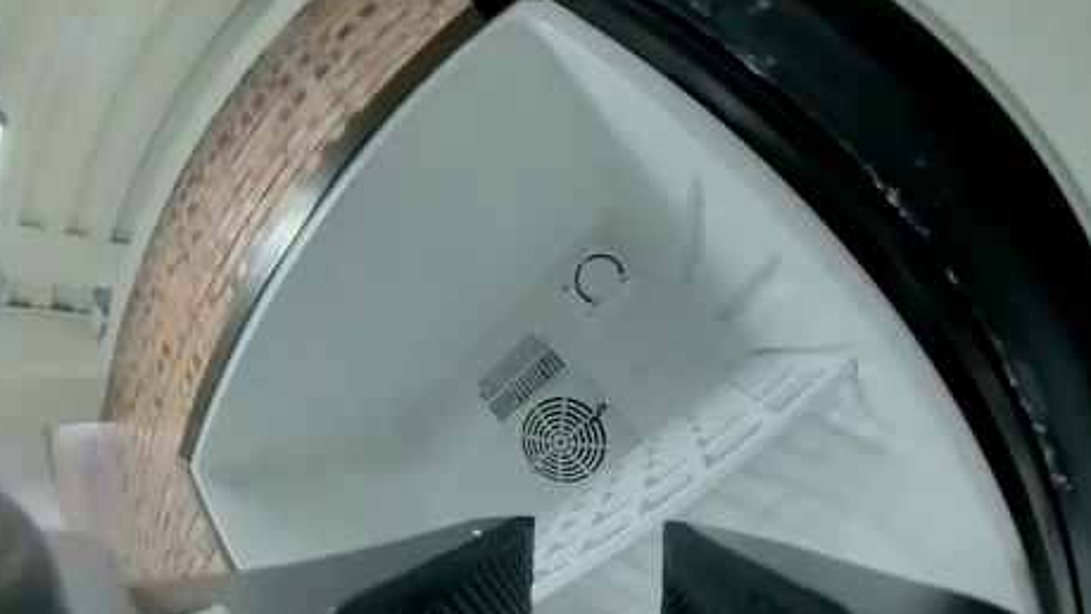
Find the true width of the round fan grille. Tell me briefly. Something like 8.1 cm.
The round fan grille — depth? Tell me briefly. The camera is 32.1 cm from the round fan grille.
